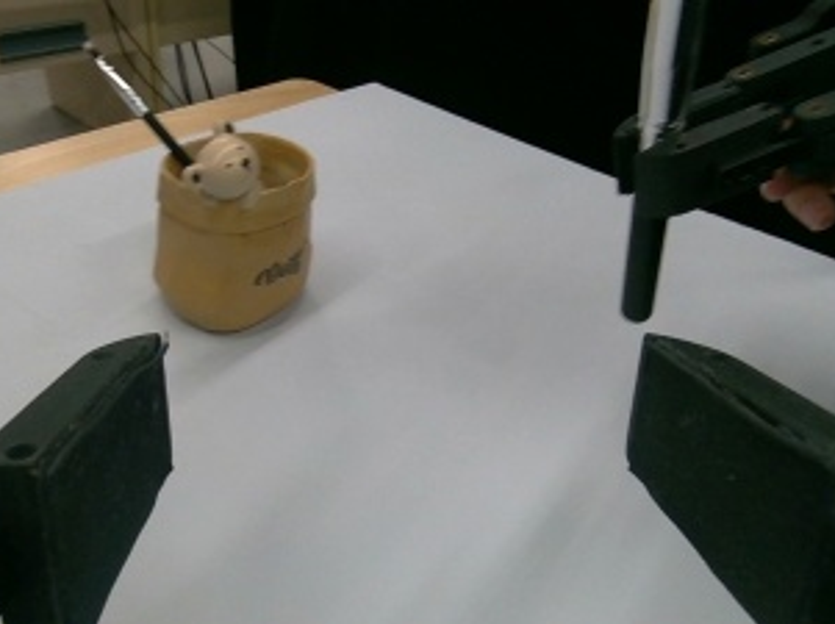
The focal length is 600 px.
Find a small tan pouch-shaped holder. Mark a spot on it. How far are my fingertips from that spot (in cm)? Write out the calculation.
Where the fingertips would meet: at (387, 372), depth: about 11.4 cm
Small tan pouch-shaped holder: at (231, 242), depth: about 28.0 cm
Forward = object depth - fingertip depth = 28.0 - 11.4 = 16.6 cm
Right of the fingertips: about -5.8 cm
Down from the fingertips: about -4.9 cm
Straight-line distance = sqrt(forward^2 + right^2 + down^2) = sqrt(16.6^2 + (-5.8)^2 + (-4.9)^2) = 18.3 cm
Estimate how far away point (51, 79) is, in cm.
193.3
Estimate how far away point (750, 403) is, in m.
0.073
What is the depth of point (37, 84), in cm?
211.2
